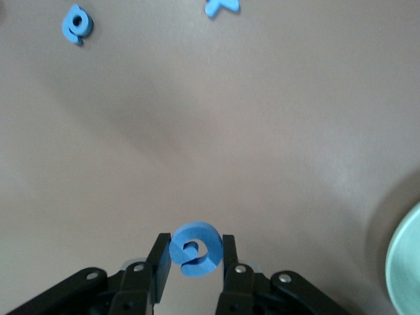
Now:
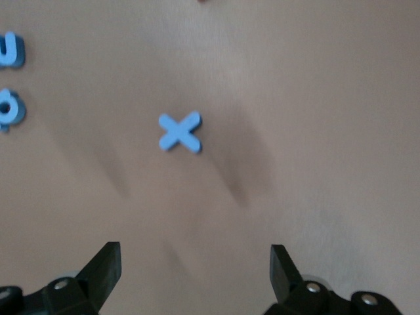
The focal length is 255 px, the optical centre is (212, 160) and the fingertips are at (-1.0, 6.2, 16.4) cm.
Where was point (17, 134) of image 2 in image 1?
[89, 44]
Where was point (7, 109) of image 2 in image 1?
[79, 21]
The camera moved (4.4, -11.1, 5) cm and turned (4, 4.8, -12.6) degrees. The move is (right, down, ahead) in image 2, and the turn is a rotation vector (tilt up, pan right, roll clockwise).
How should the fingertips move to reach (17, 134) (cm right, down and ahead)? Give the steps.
Match in image 1: (89, 44)
Lens distortion: small
Corrected for the turn = (89, 44) rotated by (-4, -4.8, 12.6) degrees = (93, 34)
Disparity in y = 34 − 134 = -100 px
Pixels from centre = 34 − 160 = -126 px
Depth = (focal length × move down − pixels from centre × move ahead) / disparity = (255 × (-11.1) − (-126) × 5) / (-100) = (-2830.5 − (-630)) / (-100) = -2200.5 / (-100) = 22.0 cm
Right of the camera ≈ -17.0 cm
Down from the camera ≈ -2.2 cm
From the fingertips = (right, down, depth) − fingertips = (-17.0, -2.2, 22.0) − (-1.0, 6.2, 16.4) = (-16.0, -8.4, 5.6) cm
Between the fingers? no
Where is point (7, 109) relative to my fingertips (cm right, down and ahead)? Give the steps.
Match in image 1: (79, 21)
Lens distortion: small
Corrected for the turn = (79, 21) rotated by (-4, -4.8, 12.6) degrees = (89, 10)
Disparity in y = 10 − 109 = -99 px
Pixels from centre = 10 − 160 = -150 px
Depth = (focal length × move down − pixels from centre × move ahead) / disparity = (255 × (-11.1) − (-150) × 5) / (-99) = (-2830.5 − (-750)) / (-99) = -2080.5 / (-99) = 21.0 cm
Right of the camera ≈ -17.0 cm
Down from the camera ≈ -4.3 cm
From the fingertips = (right, down, depth) − fingertips = (-17.0, -4.3, 21.0) − (-1.0, 6.2, 16.4) = (-16.0, -10.5, 4.6) cm
Between the fingers? no
